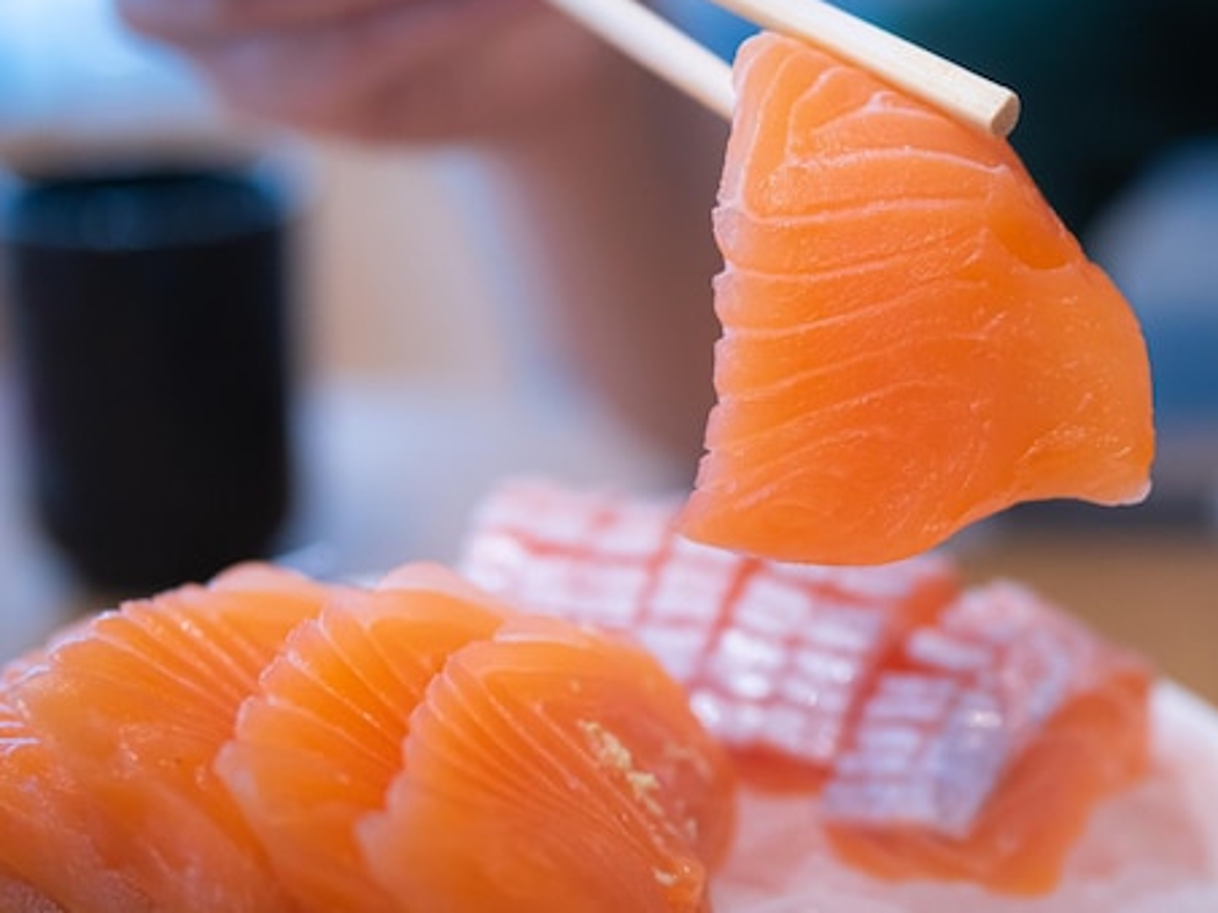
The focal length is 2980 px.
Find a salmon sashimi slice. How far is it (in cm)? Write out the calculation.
Pixel: (901, 329)
Edge pixels: (766, 33), (982, 518)
Apparent size = √((982 - 766)² + (518 - 33)²) = 531 px
Real size ≈ 5.5 cm
Depth = focal length · real size / apparent size = 2980 · 5.5 / 531 = 30.9 cm
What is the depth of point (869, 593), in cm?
36.5
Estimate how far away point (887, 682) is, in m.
0.358
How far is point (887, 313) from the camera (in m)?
0.307
